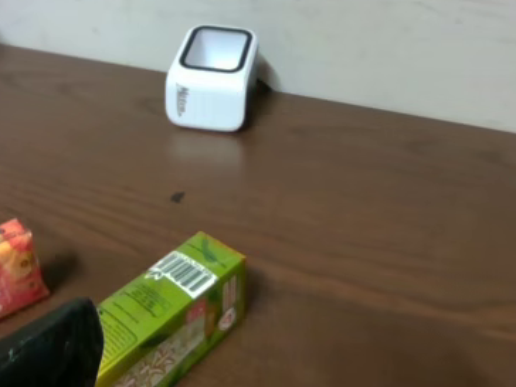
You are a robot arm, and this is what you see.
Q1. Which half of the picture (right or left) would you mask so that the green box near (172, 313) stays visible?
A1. Right

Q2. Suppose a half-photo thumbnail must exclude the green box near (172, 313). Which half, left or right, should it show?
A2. Right

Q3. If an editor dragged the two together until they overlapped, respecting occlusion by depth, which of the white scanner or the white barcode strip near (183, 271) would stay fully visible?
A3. The white barcode strip

